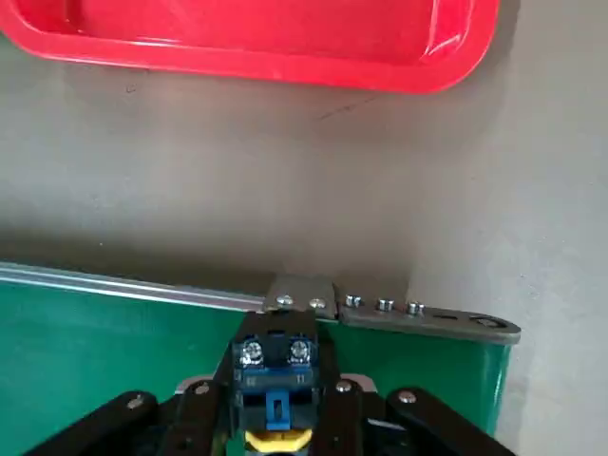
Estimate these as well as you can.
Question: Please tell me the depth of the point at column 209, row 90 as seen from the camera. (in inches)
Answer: About 8.7 in

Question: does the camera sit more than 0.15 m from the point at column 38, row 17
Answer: Yes

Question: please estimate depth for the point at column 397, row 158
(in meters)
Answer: About 0.220 m

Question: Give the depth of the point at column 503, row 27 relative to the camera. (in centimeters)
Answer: About 21.1 cm

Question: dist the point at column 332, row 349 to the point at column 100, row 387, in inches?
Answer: About 4.6 in

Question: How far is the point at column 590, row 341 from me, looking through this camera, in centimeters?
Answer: About 22.4 cm

